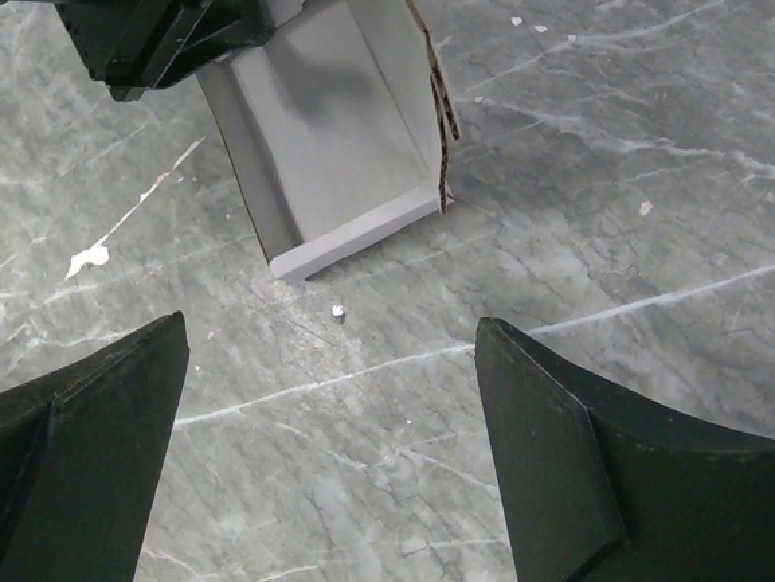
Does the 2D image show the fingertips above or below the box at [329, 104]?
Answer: below
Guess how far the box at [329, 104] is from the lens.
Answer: 10.7 inches
